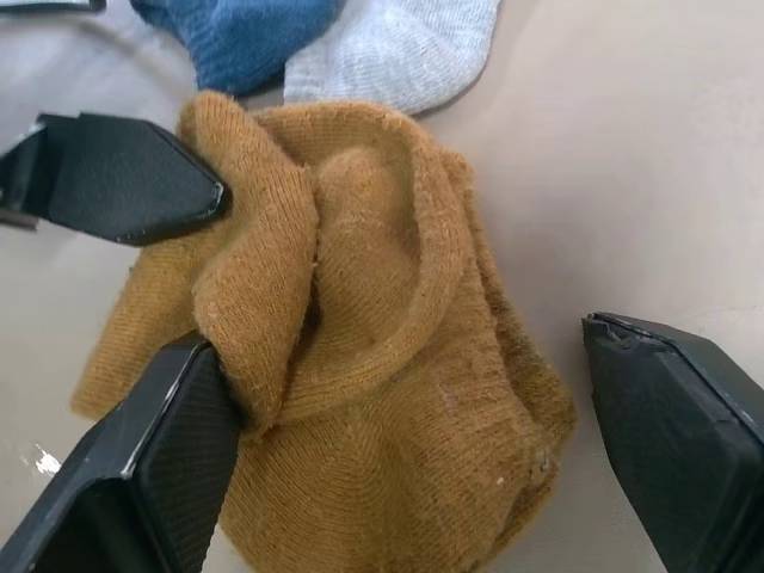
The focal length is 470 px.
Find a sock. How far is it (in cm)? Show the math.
Location: (401, 54)
Edges: (291, 56), (487, 56)
Apparent size = 487 - 291 = 196 px
Physical size: about 5.7 cm
Depth = focal length * physical size / apparent size = 470 * 5.7 / 196 = 13.7 cm
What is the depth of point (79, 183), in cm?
11.7
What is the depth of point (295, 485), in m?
0.089
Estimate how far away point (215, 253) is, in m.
0.099
